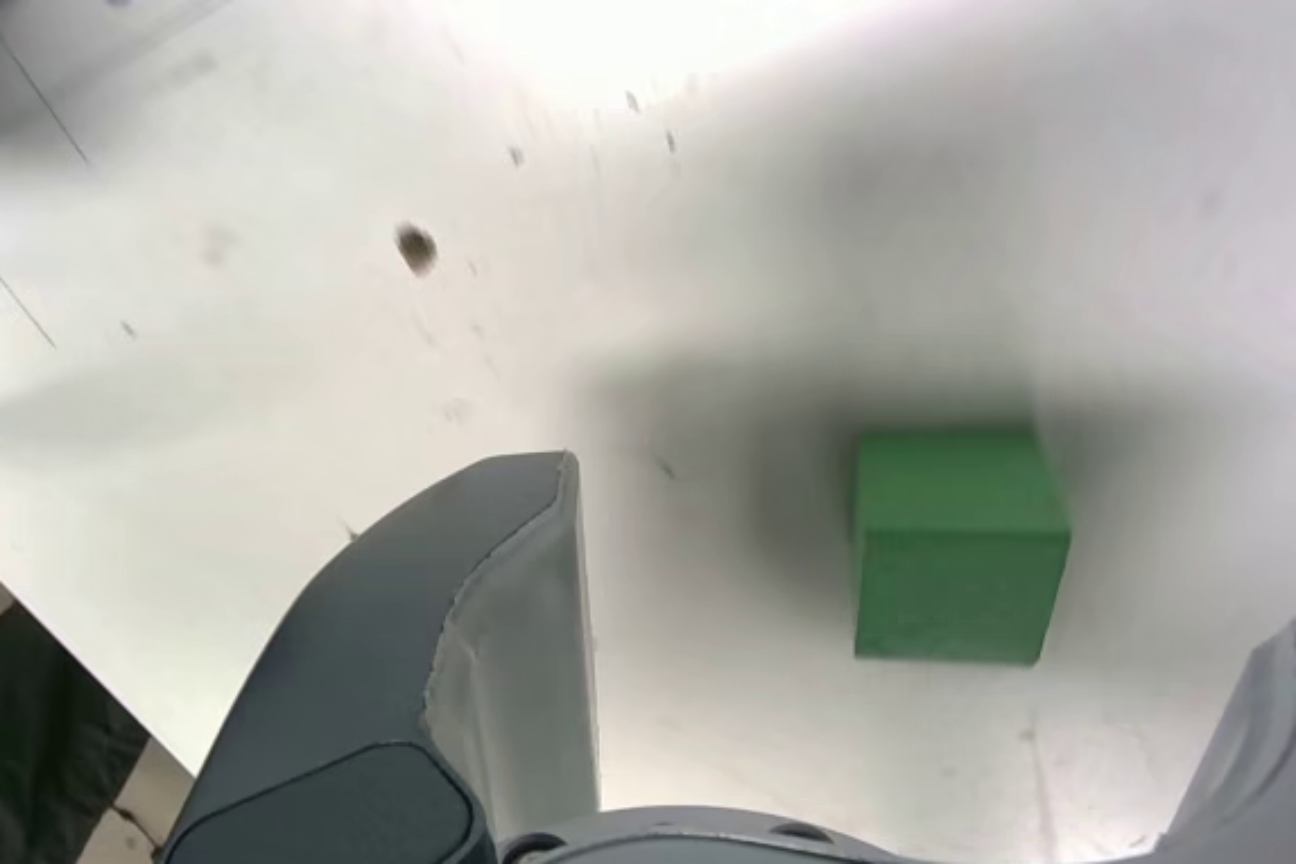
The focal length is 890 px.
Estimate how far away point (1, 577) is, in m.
0.329
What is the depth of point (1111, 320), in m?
0.185
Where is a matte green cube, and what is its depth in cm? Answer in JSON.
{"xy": [962, 525], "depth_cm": 18.2}
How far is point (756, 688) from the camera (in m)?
0.278
